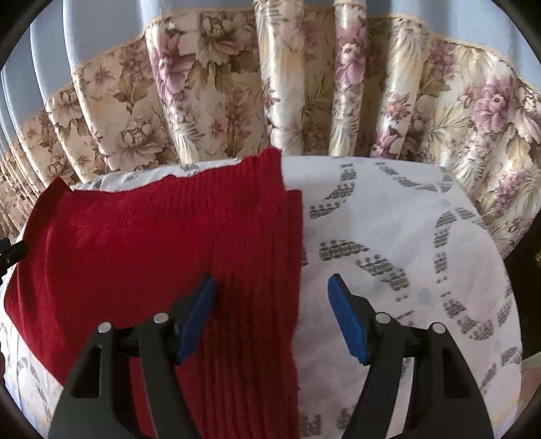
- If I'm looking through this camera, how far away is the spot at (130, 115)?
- Close to 0.350 m.
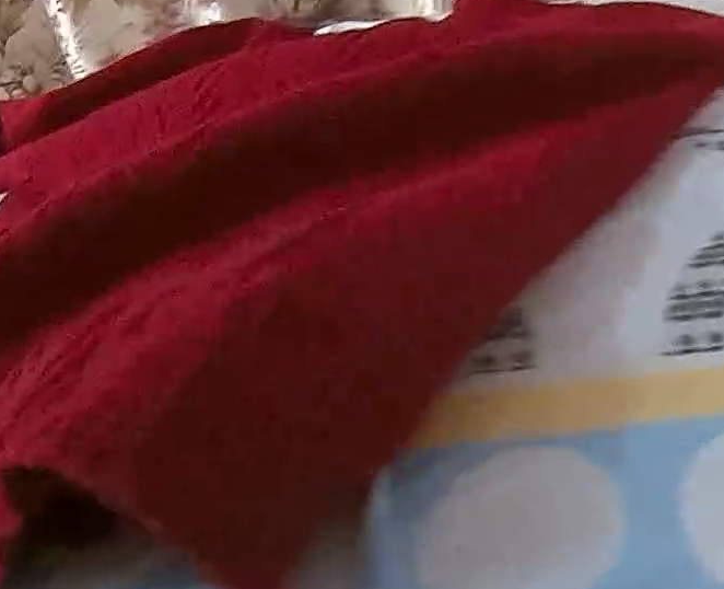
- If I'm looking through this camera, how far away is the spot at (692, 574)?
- Close to 0.109 m.
